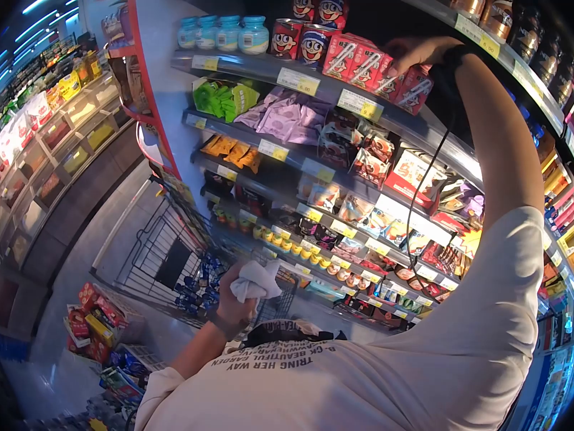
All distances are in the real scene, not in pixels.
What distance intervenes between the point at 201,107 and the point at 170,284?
80.0 cm

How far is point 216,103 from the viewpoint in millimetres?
557

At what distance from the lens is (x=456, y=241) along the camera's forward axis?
1.584 feet

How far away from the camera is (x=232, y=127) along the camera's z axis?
1.925 feet

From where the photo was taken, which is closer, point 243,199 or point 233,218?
point 243,199

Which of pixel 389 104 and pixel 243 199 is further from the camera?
pixel 243 199

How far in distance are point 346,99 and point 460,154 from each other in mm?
254

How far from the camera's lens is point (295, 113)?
22.00 inches

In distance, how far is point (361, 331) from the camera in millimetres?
1406

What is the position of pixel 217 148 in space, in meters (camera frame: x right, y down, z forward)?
(-0.247, -0.238, 0.732)

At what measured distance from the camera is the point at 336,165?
0.541 m

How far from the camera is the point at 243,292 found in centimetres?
38.5

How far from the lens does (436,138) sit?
0.334m

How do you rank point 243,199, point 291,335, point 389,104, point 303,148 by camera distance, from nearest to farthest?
1. point 389,104
2. point 291,335
3. point 303,148
4. point 243,199

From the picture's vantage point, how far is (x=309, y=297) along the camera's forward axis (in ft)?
4.613

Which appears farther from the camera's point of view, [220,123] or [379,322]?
[379,322]

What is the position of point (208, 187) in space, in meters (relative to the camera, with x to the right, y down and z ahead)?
(-0.363, -0.132, 0.975)

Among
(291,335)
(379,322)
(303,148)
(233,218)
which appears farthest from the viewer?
(379,322)

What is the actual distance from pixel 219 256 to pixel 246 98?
2.913 ft

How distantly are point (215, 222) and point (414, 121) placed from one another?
1090mm

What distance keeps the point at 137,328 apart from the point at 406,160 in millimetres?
1726

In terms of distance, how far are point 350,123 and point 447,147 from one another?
29.8 centimetres

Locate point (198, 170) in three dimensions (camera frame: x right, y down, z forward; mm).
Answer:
(-369, -189, 859)
